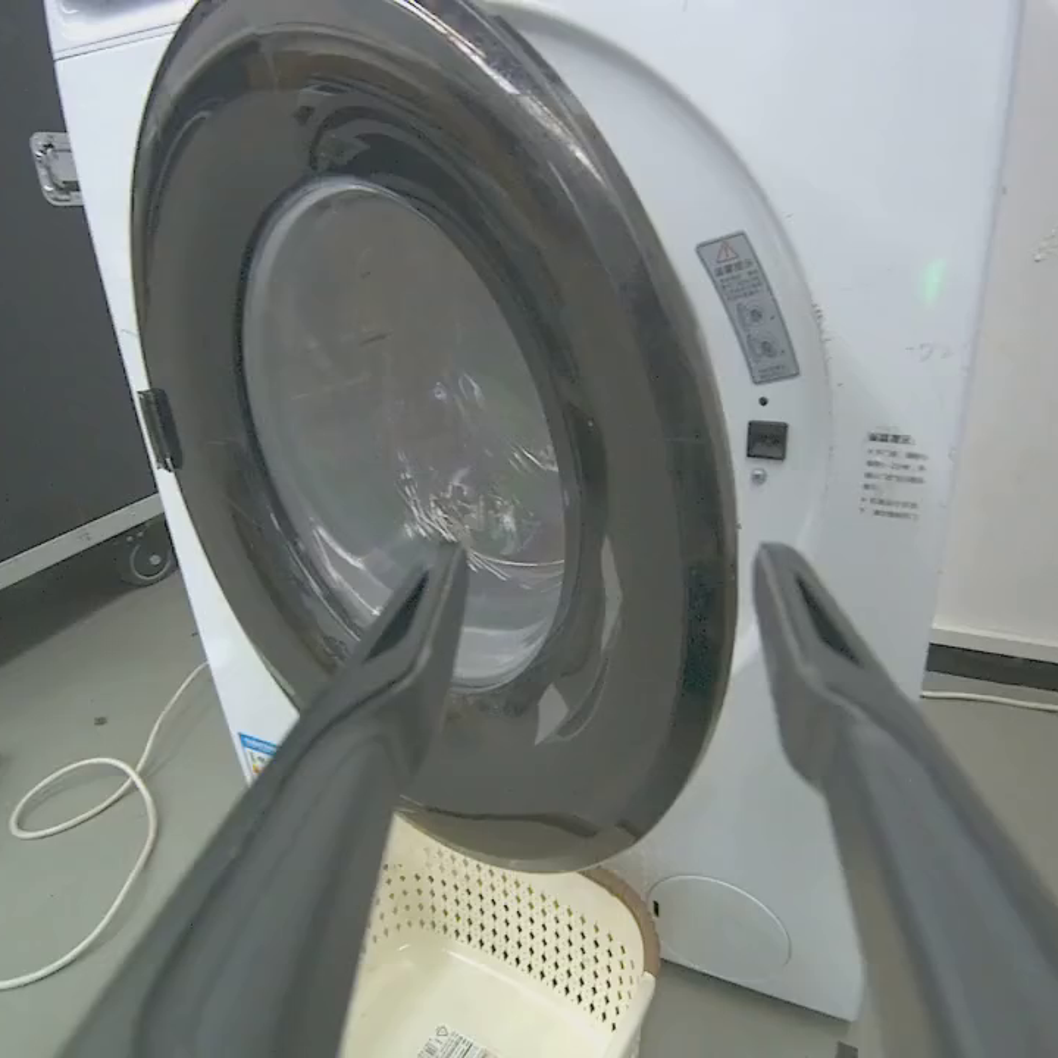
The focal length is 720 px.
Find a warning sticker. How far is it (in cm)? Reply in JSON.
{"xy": [748, 307], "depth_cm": 38.4}
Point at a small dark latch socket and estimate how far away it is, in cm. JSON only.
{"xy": [766, 437], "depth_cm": 40.7}
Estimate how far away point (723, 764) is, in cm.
48.9
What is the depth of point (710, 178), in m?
0.367
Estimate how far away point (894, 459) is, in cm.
36.6
